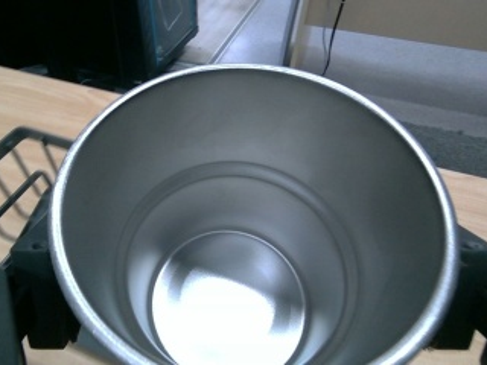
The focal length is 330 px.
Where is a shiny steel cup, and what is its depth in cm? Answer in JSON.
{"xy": [283, 285], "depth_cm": 9.8}
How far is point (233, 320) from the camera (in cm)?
9.4
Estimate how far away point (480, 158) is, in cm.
127.8
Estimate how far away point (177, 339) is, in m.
0.092
